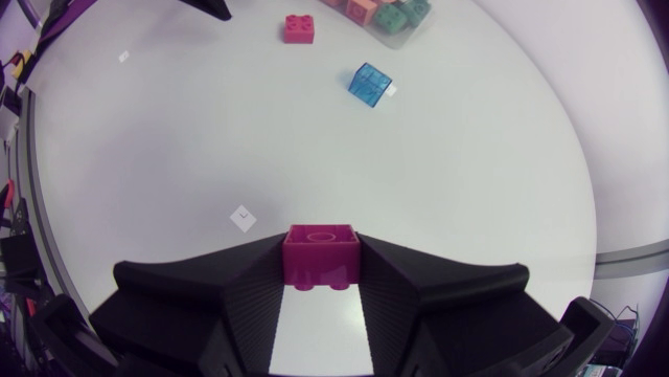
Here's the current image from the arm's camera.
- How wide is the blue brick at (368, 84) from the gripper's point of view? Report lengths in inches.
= 1.3
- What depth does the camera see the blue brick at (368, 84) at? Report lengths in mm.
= 205
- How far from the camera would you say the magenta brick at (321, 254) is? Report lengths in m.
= 0.089
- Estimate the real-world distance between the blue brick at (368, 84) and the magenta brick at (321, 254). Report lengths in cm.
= 16.9
